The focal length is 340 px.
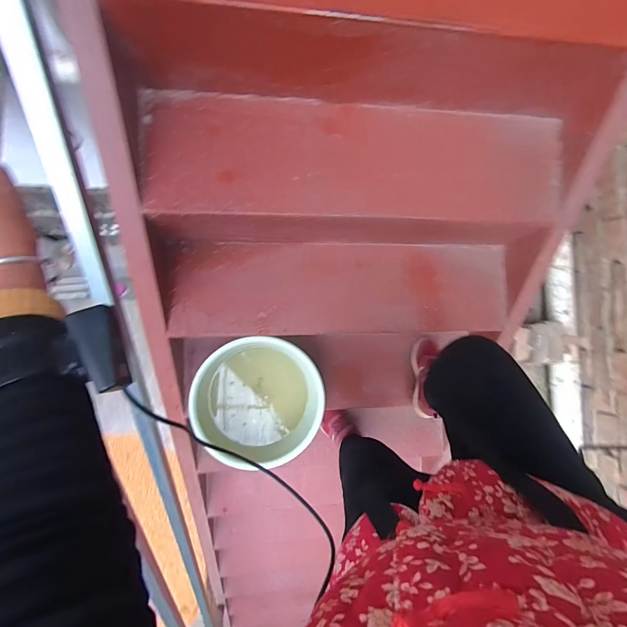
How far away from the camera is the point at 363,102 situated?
68.5 centimetres

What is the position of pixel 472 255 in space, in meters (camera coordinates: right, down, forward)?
(0.423, -0.155, 0.895)

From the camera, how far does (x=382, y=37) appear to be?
1.834 feet

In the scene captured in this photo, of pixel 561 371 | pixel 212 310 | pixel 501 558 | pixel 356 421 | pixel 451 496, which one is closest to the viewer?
pixel 501 558

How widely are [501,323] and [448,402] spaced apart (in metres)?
0.431

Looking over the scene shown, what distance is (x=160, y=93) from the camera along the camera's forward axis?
0.648 m

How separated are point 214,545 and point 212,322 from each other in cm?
118.9

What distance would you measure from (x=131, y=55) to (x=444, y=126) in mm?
601

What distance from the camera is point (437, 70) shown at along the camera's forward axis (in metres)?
0.642

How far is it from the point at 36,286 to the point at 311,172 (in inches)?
21.06

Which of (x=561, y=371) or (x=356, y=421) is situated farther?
(x=356, y=421)

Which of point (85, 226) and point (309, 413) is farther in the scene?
point (309, 413)

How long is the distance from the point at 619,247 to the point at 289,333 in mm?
927

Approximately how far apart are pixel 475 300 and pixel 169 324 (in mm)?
797

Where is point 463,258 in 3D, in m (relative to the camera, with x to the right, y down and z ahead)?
(0.399, -0.148, 0.894)

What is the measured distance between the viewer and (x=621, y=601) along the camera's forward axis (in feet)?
0.494

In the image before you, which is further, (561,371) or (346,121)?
(561,371)

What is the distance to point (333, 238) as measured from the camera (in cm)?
86.5

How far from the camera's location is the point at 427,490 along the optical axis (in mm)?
388

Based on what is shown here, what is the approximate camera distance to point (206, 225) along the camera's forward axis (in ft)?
2.687

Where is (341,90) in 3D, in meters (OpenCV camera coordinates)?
(0.055, -0.438, 0.662)

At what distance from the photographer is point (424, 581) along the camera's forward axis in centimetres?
17.9

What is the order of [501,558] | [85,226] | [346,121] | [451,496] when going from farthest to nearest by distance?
[346,121] > [85,226] > [451,496] > [501,558]
